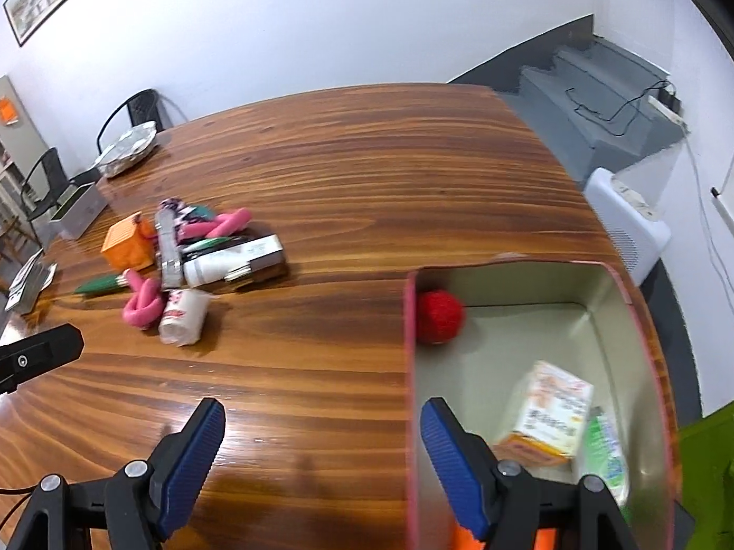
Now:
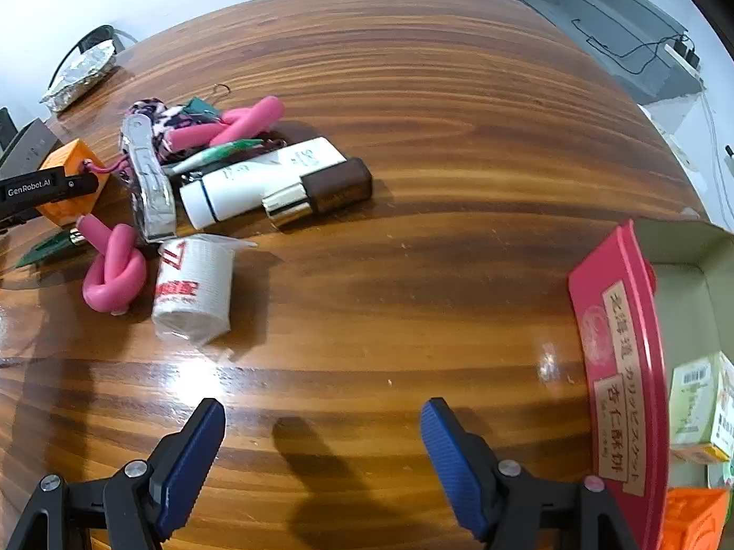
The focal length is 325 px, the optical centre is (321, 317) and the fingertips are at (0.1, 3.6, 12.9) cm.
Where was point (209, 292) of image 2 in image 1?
[190, 318]
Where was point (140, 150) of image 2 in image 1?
[165, 234]
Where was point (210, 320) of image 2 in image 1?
[187, 331]
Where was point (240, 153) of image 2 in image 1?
[222, 244]
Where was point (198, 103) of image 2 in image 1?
[202, 209]
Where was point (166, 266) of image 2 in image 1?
[170, 303]
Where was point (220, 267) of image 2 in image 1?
[198, 306]
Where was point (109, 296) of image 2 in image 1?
[138, 317]
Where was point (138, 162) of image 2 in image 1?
[163, 243]
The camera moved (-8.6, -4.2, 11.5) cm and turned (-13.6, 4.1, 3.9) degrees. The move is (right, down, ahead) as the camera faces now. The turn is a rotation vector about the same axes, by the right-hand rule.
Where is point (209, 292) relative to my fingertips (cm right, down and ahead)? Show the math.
In image 1: (190, 318)
Lens distortion: too large to triangulate
Estimated depth ≈ 13.7 cm
Right of the camera ≈ -4.9 cm
Down from the camera ≈ -1.1 cm
Offset = (right, down, depth) - fingertips = (-4.9, -1.1, 13.7) - (0.1, 3.6, 12.9) = (-5.0, -4.7, 0.8) cm
Between the fingers? no
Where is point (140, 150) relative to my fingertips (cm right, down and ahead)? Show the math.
In image 1: (165, 234)
Lens distortion: too large to triangulate
Estimated depth ≈ 17.4 cm
Right of the camera ≈ -12.4 cm
Down from the camera ≈ -11.4 cm
Offset = (right, down, depth) - fingertips = (-12.4, -11.4, 17.4) - (0.1, 3.6, 12.9) = (-12.5, -15.0, 4.5) cm
Between the fingers? no
